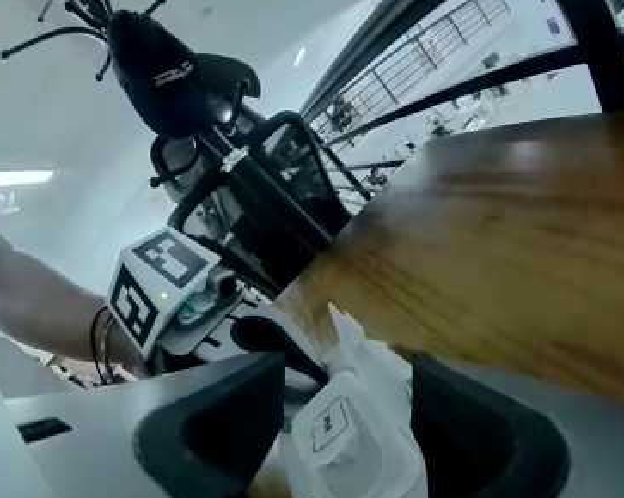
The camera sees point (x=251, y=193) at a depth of 497 mm.
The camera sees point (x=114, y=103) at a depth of 3035 mm.
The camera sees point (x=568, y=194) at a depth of 168 mm.
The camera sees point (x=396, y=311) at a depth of 256 mm.
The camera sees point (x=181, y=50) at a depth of 364 mm.
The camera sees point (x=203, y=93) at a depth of 399 mm.
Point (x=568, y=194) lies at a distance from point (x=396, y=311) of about 204 mm.
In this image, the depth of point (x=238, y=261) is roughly 744 mm.
